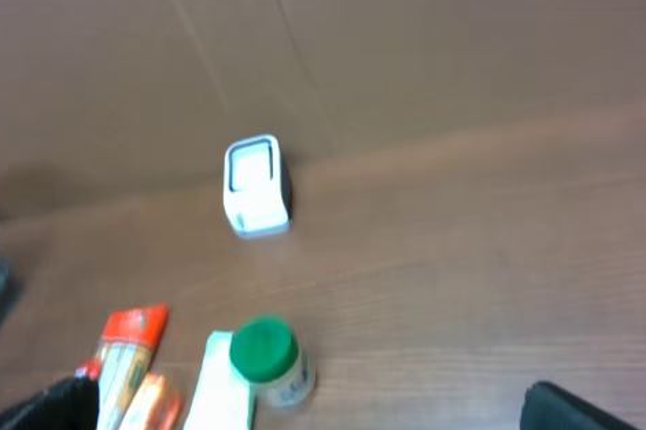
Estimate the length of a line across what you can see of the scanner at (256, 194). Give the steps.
Actual size ≈ 15.2 cm
Opposite edges: (256, 136), (256, 236)
Apparent size = 236 − 136 = 100 px
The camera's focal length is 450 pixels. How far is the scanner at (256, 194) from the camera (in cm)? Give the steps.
Distance = focal length × actual size ÷ apparent size = 450 × 15.2 ÷ 100 = 68.4 cm
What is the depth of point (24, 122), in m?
0.81
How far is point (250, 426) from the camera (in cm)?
45.9
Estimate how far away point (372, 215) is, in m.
0.62
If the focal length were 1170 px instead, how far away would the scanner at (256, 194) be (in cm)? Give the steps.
Distance = focal length × actual size ÷ apparent size = 1170 × 15.2 ÷ 100 = 177.8 cm
